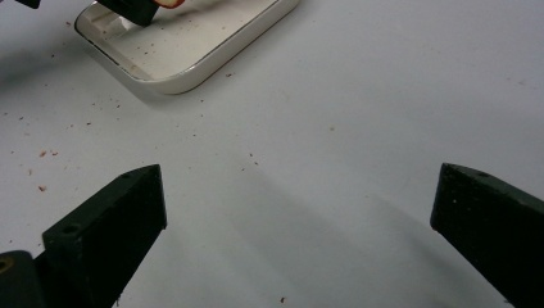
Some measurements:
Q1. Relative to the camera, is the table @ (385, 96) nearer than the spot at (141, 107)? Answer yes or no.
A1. yes

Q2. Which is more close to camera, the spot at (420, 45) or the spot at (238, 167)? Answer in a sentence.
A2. Out of the spot at (420, 45) and the spot at (238, 167), closest to the camera is the spot at (238, 167).

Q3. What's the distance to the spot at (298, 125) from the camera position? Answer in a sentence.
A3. The camera is separated from the spot at (298, 125) by 5.9 in.

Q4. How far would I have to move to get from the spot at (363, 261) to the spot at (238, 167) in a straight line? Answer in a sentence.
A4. The spot at (238, 167) lies at a distance from the spot at (363, 261) of about 2.9 in.

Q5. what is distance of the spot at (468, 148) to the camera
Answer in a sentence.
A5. The scene depth at the spot at (468, 148) is 5.0 in.

